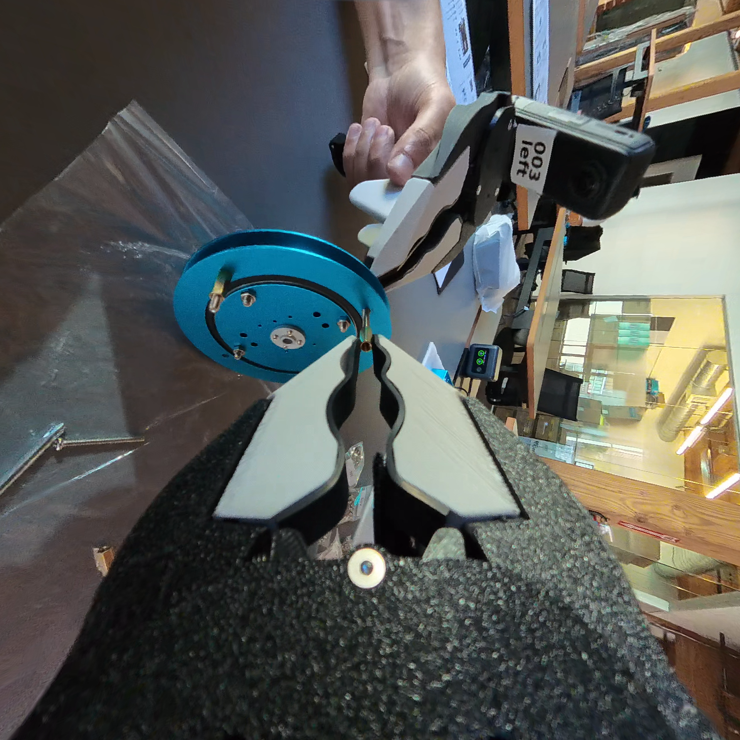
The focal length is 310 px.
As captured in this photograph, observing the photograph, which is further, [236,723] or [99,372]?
[99,372]

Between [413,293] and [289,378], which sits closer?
[289,378]

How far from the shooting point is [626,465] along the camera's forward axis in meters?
3.796

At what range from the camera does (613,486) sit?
214.0 centimetres

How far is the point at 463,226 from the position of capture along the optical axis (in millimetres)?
225

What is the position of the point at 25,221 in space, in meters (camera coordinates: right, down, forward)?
(-0.148, -0.064, 0.133)

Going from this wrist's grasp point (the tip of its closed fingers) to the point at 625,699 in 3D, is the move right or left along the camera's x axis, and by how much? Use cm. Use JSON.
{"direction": "right", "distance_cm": 3.3}

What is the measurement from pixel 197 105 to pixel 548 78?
52.36 inches

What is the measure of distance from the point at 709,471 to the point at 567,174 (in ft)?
16.634

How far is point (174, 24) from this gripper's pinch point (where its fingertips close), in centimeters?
20.3

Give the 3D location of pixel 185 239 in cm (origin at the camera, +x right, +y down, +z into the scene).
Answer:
(-11.1, -7.8, 18.6)

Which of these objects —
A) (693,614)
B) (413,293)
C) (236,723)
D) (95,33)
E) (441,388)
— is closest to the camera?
(236,723)

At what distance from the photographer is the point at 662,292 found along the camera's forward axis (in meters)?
4.445

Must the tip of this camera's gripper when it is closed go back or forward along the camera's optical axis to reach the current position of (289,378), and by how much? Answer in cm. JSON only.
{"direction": "forward", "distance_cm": 6.5}

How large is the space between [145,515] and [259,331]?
122 millimetres

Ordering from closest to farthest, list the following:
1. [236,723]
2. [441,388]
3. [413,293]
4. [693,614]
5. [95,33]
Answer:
[236,723] → [441,388] → [95,33] → [413,293] → [693,614]

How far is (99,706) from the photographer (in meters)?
0.038

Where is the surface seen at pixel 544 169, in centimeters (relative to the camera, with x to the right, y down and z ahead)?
(11.8, -13.6, 21.1)

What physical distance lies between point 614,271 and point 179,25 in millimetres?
6344

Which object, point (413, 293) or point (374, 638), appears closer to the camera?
point (374, 638)

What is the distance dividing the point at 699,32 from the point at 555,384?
5913 millimetres

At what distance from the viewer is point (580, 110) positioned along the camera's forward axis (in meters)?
3.296

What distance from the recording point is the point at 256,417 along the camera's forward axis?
0.287 feet

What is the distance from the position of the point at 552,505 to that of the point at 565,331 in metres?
5.769

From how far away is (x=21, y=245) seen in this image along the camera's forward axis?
13.3 centimetres

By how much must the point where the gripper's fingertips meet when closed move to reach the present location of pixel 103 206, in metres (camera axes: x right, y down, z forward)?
(-0.131, -0.066, 0.002)

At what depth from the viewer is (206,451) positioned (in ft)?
0.255
